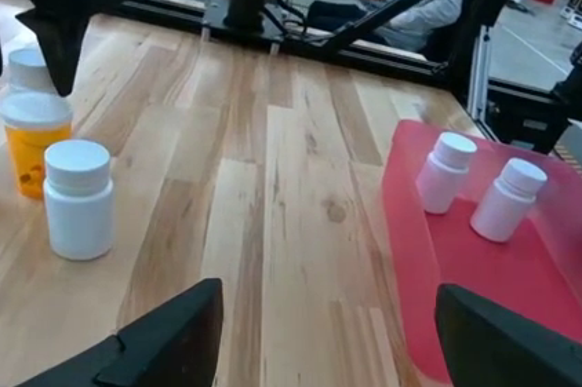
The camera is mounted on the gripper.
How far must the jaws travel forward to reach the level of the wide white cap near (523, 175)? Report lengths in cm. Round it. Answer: 29 centimetres.
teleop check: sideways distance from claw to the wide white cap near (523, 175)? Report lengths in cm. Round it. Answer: Right 19 centimetres.
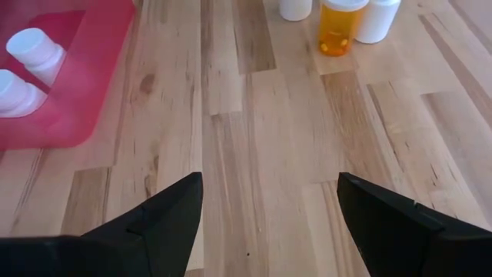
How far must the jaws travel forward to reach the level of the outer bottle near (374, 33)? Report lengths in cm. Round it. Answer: 20 centimetres.
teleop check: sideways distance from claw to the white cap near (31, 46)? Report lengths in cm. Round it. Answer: Left 22 centimetres.
